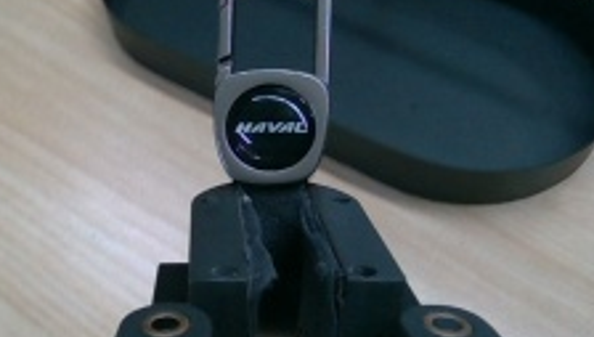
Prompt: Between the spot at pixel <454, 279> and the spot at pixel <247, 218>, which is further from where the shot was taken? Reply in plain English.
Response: Between the spot at pixel <247, 218> and the spot at pixel <454, 279>, the object deeper in the scene is the spot at pixel <454, 279>.

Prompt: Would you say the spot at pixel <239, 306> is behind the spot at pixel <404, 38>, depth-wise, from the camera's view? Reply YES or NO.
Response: NO.

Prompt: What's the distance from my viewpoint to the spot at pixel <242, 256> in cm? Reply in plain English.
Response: The range from the camera to the spot at pixel <242, 256> is 8.3 cm.

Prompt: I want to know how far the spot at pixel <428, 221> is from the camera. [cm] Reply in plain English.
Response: Judging by eye, the spot at pixel <428, 221> is 27.7 cm from the camera.

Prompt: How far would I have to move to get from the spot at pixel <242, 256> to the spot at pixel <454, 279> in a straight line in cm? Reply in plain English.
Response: Measured point to point, the spot at pixel <242, 256> and the spot at pixel <454, 279> are 19.8 cm apart.

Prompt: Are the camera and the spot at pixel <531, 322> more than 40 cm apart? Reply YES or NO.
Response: NO.

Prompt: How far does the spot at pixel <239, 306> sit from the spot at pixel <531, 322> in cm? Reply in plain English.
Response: Straight-line distance, the spot at pixel <531, 322> to the spot at pixel <239, 306>: 20.9 cm.

